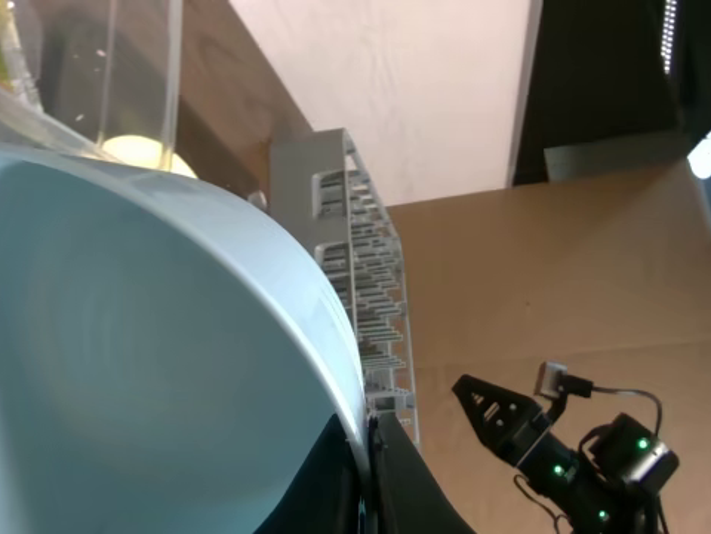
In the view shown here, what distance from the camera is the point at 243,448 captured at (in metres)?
0.134

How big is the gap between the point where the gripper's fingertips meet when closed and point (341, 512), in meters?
0.037

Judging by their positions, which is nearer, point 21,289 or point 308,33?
point 21,289

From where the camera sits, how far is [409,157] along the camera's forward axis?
977 mm

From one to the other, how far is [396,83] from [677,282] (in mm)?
779

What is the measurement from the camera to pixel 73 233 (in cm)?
11.0

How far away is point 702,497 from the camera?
3.132 feet

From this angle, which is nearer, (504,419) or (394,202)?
(504,419)

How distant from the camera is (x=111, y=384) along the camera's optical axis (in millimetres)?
130

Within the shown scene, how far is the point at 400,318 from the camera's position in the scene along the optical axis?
109.6 centimetres

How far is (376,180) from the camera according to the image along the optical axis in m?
1.060

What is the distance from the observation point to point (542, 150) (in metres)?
1.047

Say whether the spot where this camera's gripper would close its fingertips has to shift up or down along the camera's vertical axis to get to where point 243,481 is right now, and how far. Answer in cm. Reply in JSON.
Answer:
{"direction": "down", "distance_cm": 2.7}

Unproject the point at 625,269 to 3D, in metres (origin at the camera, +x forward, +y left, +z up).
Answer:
(1.070, -0.606, -0.005)

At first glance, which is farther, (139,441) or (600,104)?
(600,104)

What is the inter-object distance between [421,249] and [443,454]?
1.557ft

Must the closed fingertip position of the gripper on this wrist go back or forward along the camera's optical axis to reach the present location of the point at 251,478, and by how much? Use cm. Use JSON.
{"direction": "forward", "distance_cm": 4.0}

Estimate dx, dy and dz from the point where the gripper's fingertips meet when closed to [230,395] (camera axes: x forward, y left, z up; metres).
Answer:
(0.035, 0.033, -0.001)

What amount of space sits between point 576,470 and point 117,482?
0.496 metres

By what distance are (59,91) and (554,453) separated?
536 millimetres

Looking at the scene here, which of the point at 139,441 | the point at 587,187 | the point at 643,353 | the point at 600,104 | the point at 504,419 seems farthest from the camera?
the point at 587,187

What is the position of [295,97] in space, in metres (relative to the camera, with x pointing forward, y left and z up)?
(0.746, 0.093, 0.263)

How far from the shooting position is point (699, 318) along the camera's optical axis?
1020 mm

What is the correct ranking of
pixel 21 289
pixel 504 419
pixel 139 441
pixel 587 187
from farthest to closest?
1. pixel 587 187
2. pixel 504 419
3. pixel 139 441
4. pixel 21 289

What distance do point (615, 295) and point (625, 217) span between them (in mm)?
184

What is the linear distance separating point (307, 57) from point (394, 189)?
1.602 feet

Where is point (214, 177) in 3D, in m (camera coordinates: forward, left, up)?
(0.465, 0.137, 0.087)
